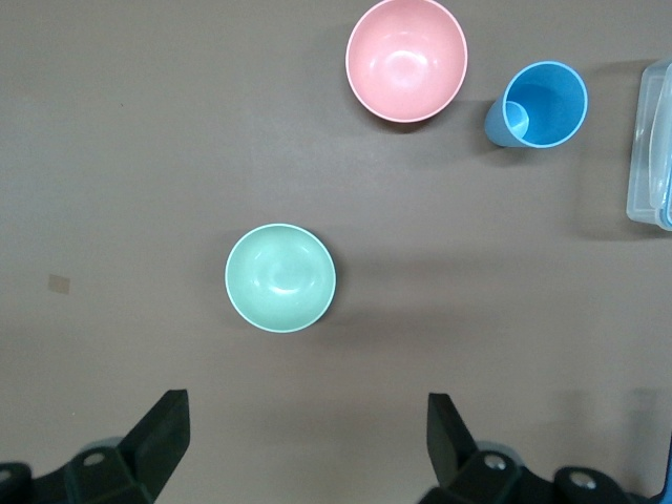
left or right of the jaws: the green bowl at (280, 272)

left

